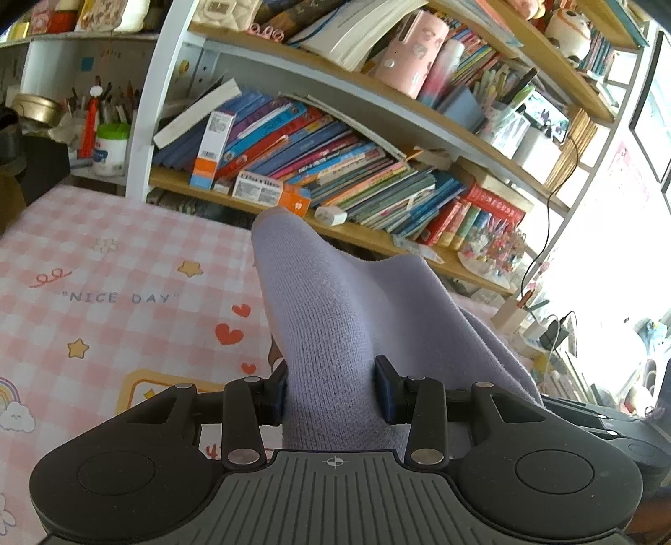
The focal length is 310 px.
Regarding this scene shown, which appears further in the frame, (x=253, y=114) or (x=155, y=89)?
(x=253, y=114)

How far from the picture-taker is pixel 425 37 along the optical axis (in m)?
0.372

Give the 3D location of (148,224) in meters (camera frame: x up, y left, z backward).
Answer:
(0.106, 0.304, -0.434)

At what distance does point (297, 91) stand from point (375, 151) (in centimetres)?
25.5

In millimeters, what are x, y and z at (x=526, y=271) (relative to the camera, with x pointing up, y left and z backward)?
(48, -507, -732)

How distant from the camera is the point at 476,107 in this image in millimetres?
461

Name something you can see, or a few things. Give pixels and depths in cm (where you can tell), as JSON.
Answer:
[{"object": "lilac knit garment", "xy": [327, 301], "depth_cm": 13.5}, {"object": "bookshelf", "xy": [377, 176], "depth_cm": 60.7}, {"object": "window", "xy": [607, 241]}, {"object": "pink checked table mat", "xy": [104, 260], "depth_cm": 33.4}]

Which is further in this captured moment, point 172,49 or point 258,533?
point 172,49

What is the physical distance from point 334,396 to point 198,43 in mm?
622

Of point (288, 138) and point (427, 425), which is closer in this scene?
point (427, 425)

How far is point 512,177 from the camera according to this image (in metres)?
0.663

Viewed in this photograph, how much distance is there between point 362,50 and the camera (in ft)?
1.229

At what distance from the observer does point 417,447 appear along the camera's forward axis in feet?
0.207

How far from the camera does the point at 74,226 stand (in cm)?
34.8

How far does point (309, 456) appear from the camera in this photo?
0.198 ft

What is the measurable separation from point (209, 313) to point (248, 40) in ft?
1.373

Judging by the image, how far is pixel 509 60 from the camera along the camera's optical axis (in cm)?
44.1

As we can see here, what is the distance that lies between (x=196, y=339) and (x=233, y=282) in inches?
4.76
